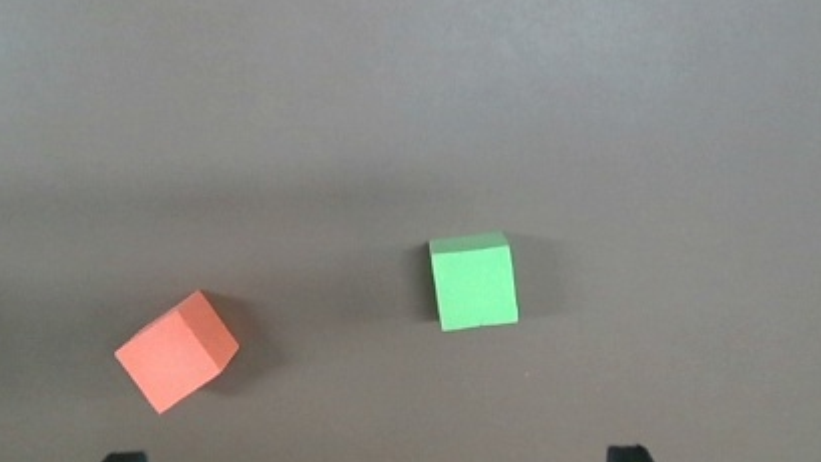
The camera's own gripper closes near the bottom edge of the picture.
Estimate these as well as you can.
Would a move to the left bring the gripper in line with the green cube seen at (474, 282)? Answer: no
I need the approach-axis distance from the fingertips to the green cube seen at (474, 282). Answer: around 40.9 centimeters
